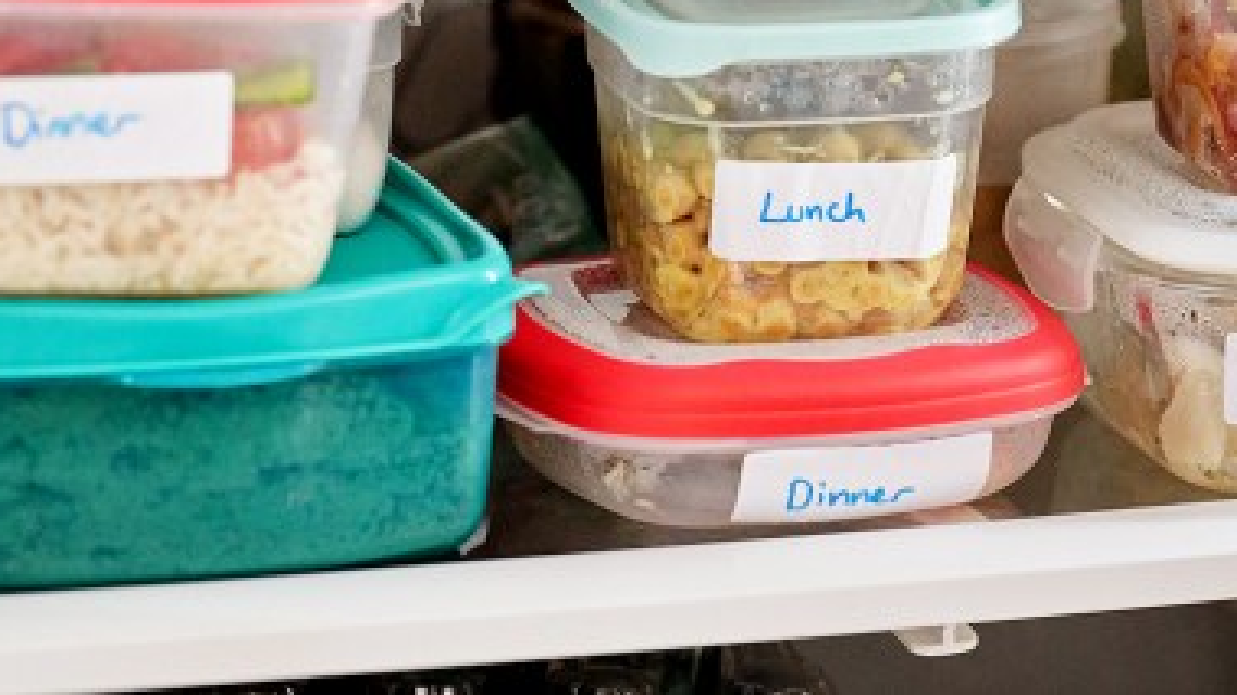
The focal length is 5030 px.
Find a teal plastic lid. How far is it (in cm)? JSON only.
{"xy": [735, 44], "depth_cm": 132.8}
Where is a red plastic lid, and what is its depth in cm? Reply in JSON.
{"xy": [778, 383], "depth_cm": 133.2}
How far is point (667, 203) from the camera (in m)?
1.345
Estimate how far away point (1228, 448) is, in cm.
136.9
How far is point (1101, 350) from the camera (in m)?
1.413
